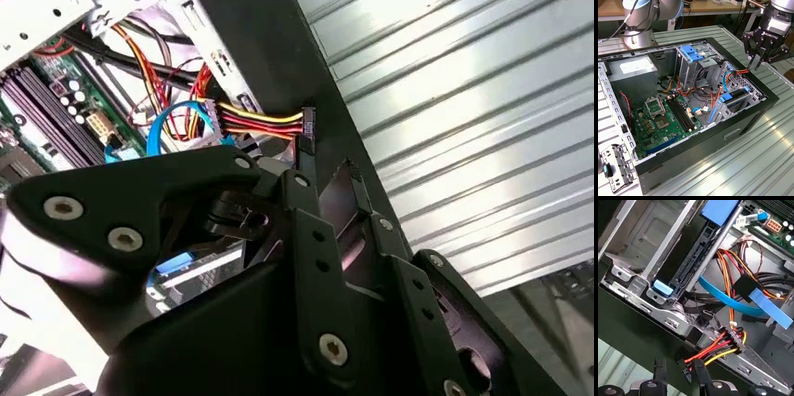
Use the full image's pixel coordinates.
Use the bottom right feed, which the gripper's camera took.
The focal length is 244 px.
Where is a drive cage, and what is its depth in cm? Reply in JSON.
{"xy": [646, 228], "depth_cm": 35.9}
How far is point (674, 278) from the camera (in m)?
0.208
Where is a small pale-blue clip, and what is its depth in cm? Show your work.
Position in the image: (662, 287)
Endpoints: (653, 283), (671, 294)
Size in pixels = √((671 − 653)² + (294 − 283)²) = 21 px
Physical size ≈ 1.7 cm
Depth = focal length × physical size ÷ size in pixels = 244 × 1.7 ÷ 21 = 19.8 cm
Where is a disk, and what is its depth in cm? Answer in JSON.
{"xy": [696, 249], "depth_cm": 20.7}
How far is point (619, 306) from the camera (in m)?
0.191
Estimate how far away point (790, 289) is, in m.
0.333
